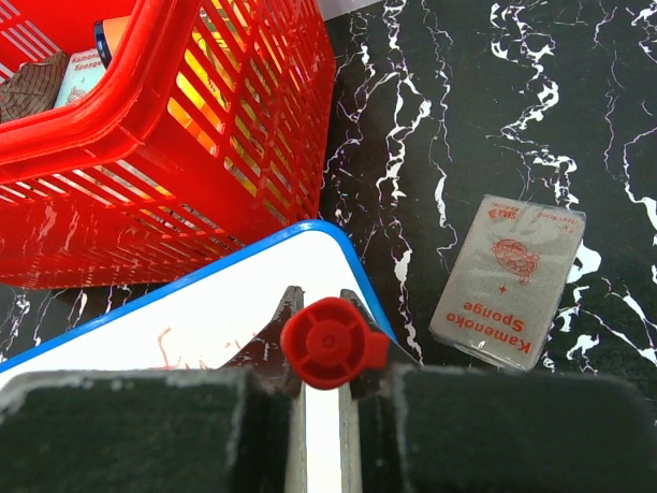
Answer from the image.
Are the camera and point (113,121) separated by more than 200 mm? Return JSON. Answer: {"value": false}
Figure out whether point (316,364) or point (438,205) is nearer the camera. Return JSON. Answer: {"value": "point (316,364)"}
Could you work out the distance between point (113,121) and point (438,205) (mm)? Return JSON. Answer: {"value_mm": 263}
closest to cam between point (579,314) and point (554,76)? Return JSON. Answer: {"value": "point (579,314)"}
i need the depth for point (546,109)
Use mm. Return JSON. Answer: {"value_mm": 353}
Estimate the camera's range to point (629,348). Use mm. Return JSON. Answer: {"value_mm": 260}
